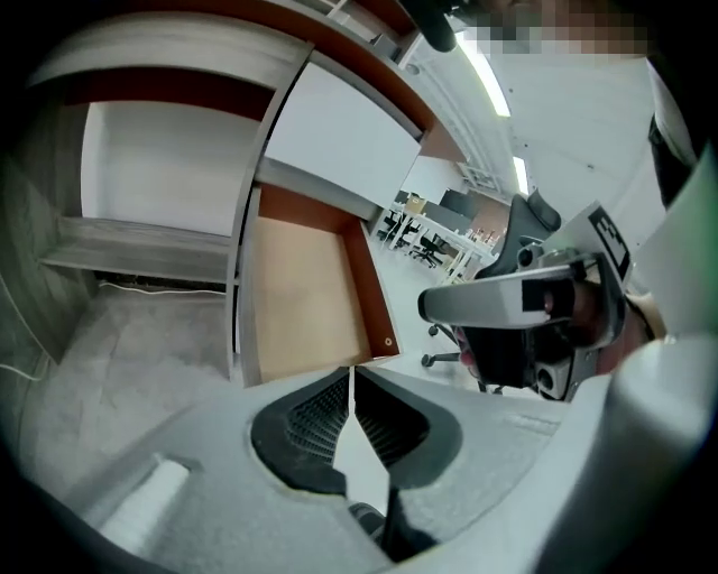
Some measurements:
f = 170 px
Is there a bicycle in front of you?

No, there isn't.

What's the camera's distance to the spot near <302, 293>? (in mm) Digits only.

227

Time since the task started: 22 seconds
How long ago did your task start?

Your task started 22 seconds ago.

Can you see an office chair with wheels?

Yes, you can.

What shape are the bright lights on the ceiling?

They are long, narrow strips.

